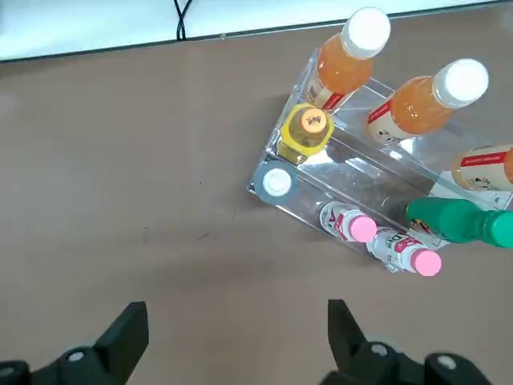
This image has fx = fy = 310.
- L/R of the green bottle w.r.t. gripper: right
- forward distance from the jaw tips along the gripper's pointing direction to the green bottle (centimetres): 26.8
